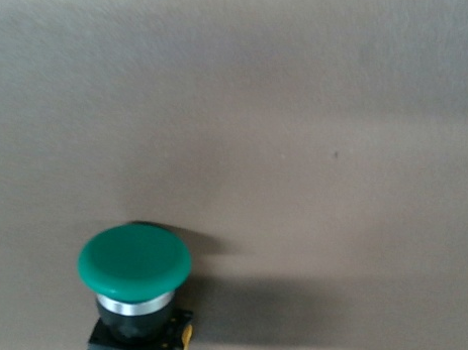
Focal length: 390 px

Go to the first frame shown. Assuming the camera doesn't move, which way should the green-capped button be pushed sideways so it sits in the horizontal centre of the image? right
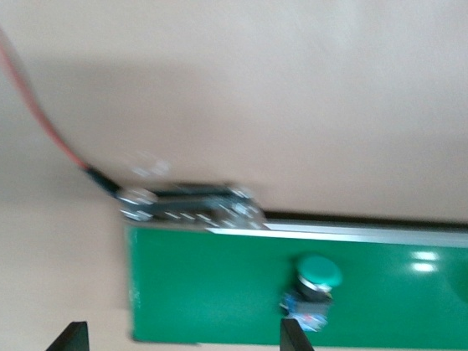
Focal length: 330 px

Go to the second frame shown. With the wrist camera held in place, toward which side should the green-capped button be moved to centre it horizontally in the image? left
